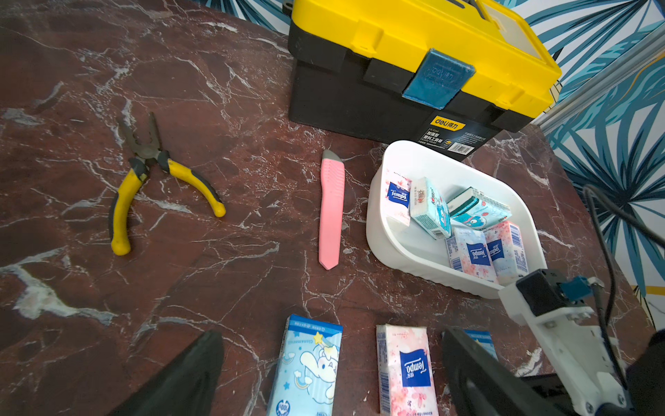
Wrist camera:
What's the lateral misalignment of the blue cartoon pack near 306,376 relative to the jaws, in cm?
Left by 2.2 cm.

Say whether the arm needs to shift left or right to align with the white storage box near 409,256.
Right.

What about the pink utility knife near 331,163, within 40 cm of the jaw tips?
Yes.

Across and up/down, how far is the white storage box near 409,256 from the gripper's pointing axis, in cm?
Right by 8.0 cm / down by 6.2 cm.

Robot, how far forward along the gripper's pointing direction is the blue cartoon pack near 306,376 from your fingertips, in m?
0.053 m.

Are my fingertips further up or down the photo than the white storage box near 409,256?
Down.

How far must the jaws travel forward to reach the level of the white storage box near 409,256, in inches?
5.1 in.

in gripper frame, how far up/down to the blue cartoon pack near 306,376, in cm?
Down by 12.0 cm.

